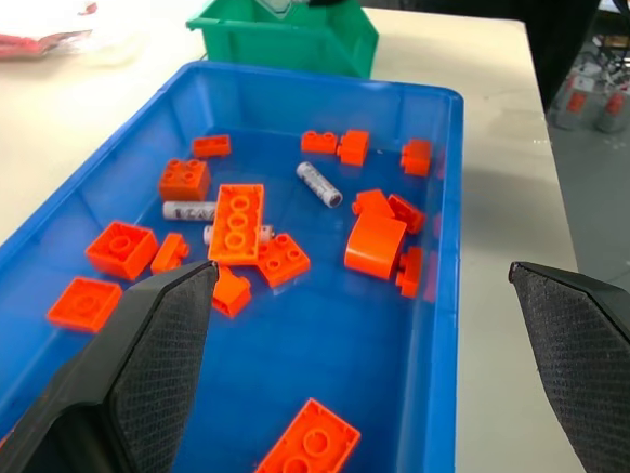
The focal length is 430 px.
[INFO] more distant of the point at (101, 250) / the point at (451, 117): the point at (451, 117)
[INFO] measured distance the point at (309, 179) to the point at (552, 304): 24.7cm
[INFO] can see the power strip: no
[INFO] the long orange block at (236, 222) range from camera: 27.2cm
